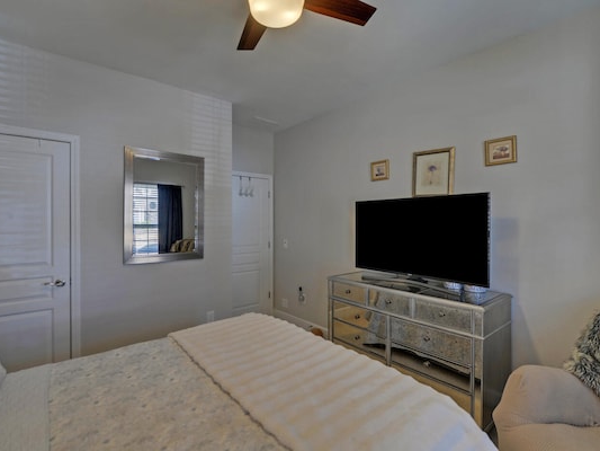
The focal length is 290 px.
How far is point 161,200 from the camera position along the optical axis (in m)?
2.68

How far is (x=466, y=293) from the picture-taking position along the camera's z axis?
214 centimetres

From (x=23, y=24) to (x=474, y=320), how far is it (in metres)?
3.46

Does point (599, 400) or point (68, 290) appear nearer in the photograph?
point (599, 400)

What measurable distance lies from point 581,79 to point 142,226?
334cm

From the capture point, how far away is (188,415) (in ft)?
3.26

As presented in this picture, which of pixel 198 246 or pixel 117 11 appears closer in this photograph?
pixel 117 11

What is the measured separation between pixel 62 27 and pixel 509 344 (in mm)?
3725

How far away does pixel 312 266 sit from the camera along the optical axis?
367 centimetres

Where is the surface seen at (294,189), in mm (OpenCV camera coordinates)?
(-97, -473, 3900)

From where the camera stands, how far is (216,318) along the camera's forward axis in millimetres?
3066

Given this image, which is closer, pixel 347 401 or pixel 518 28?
pixel 347 401

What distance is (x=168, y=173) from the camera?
2.72m

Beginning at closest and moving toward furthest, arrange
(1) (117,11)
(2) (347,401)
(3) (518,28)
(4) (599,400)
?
1. (2) (347,401)
2. (4) (599,400)
3. (1) (117,11)
4. (3) (518,28)

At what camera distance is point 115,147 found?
241cm

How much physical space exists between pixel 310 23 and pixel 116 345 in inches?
115

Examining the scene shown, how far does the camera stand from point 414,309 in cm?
217

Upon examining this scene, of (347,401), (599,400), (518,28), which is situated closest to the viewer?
(347,401)

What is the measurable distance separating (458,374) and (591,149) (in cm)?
160

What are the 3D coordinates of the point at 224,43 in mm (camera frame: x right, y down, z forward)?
(-559, -1324, 2089)

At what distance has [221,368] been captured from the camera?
1.30 m

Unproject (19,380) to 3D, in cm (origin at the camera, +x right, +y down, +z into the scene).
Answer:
(-119, 66, 115)

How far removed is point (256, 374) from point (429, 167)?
2.19 m
